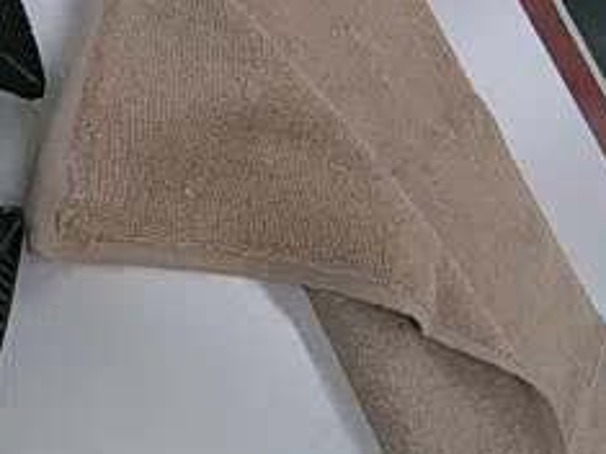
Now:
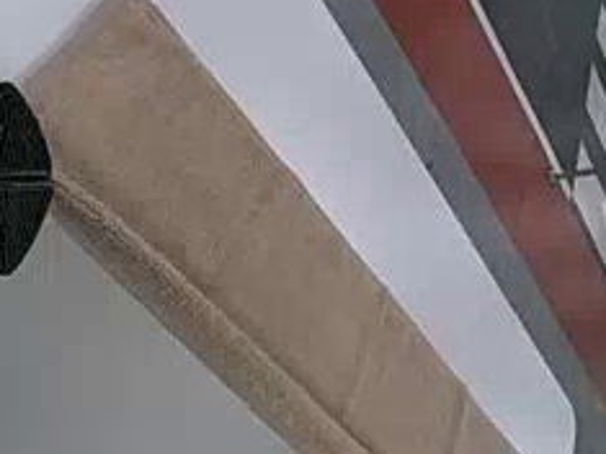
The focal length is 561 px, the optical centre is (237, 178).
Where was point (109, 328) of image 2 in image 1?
[204, 411]
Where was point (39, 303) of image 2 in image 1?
[88, 346]
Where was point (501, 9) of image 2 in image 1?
out of view
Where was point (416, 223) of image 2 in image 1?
out of view
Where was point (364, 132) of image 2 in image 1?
[571, 167]
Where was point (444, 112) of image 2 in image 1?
hidden
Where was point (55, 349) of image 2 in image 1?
[105, 438]
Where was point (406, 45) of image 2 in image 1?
hidden
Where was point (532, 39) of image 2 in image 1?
out of view
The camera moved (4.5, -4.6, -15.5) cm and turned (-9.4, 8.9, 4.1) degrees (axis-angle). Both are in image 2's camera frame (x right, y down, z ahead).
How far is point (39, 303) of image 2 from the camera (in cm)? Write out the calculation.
In image 1: (88, 346)
Lens distortion: small
Corrected for the turn = (88, 346) rotated by (9.4, -8.9, -4.1) degrees = (7, 269)
Disparity in y = 269 − 303 = -34 px
Pixels from centre = 269 − 178 = 91 px
Depth = (focal length × move down − pixels from centre × move ahead) ÷ disparity = (561 × (-4.6) − 91 × (-15.5)) ÷ (-34) = (-2580.6 − (-1410.5)) ÷ (-34) = -1170.1 ÷ (-34) = 34.4 cm
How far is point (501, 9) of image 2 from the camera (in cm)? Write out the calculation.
In image 1: out of view, so can't triangulate
Depth ≈ 327.1 cm
